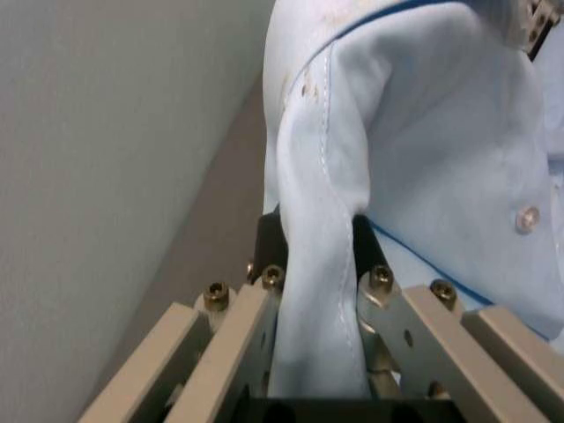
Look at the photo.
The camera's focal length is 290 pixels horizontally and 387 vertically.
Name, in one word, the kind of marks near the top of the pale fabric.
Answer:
Stains
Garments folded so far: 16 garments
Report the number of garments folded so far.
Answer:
16 garments
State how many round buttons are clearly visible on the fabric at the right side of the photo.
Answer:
One button
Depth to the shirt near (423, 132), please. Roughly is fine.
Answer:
0.16 m
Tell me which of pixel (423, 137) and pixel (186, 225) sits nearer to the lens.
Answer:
pixel (423, 137)
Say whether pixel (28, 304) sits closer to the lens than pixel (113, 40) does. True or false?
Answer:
true
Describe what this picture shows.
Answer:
A robotic gripper with beige-edged fingers holds a fold of a stained, light blue buttoned garment beside a plain grey surface.
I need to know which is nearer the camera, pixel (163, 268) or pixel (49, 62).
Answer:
pixel (49, 62)
